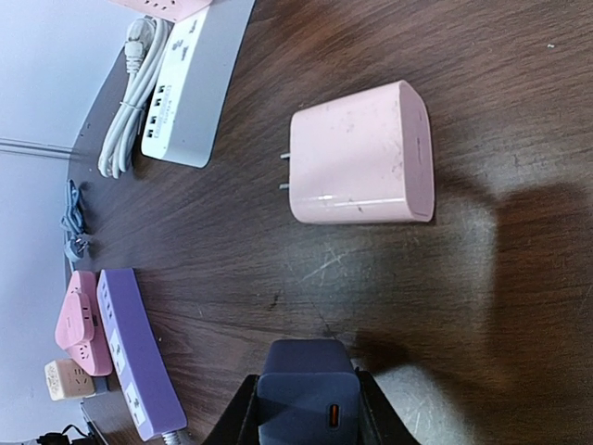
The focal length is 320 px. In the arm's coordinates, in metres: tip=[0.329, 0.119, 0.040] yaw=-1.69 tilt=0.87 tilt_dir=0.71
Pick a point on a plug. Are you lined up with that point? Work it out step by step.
Plug: pixel (307, 387)
Where the gripper would land if lowered straight down: (306, 388)
Offset right in the image ≈ 0.011 m
Offset up in the image ≈ 0.007 m
Image right, in the arm's axes = (cos(yaw), sin(yaw)) = (cos(-1.69), sin(-1.69)) = (-0.119, -0.993)
Image up, in the arm's axes = (-sin(yaw), cos(yaw)) = (0.993, -0.119)
Move = offset right × image right + offset up × image up = 0.011 × (-0.119, -0.993) + 0.007 × (0.993, -0.119) = (0.006, -0.012) m
Goal = tip + move = (0.329, 0.119) + (0.006, -0.012) = (0.335, 0.107) m
Length of the move = √(0.006² + (-0.012)²) = 0.013 m
Lined up (within 0.02 m)? 0.013 < 0.02, so yes
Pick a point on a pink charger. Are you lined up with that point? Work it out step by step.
Pink charger: pixel (361, 168)
Where the gripper would land if lowered straight down: (306, 388)
Offset right in the image ≈ 0.021 m
Offset up in the image ≈ 0.068 m
Image right, in the arm's axes = (cos(yaw), sin(yaw)) = (cos(-1.69), sin(-1.69)) = (-0.119, -0.993)
Image up, in the arm's axes = (-sin(yaw), cos(yaw)) = (0.993, -0.119)
Move = offset right × image right + offset up × image up = 0.021 × (-0.119, -0.993) + 0.068 × (0.993, -0.119) = (0.065, -0.029) m
Goal = tip + move = (0.329, 0.119) + (0.065, -0.029) = (0.394, 0.090) m
Length of the move = √(0.065² + (-0.029)²) = 0.071 m
Lined up (within 0.02 m)? 0.071 ≥ 0.02, so no
